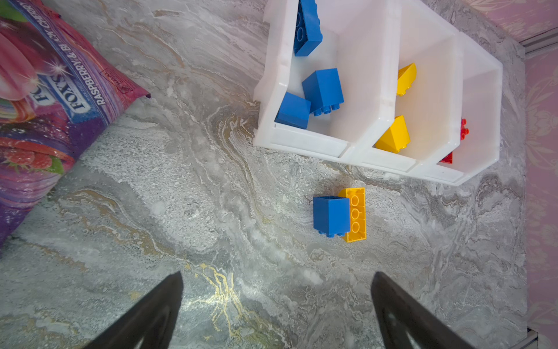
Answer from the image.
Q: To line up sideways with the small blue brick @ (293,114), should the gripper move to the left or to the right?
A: right
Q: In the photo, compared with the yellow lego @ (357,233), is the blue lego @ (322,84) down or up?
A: up
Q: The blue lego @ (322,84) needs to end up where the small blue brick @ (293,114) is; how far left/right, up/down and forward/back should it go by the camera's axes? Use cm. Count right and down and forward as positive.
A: (-3.3, 3.1, 0.3)
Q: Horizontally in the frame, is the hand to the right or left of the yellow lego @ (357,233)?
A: left
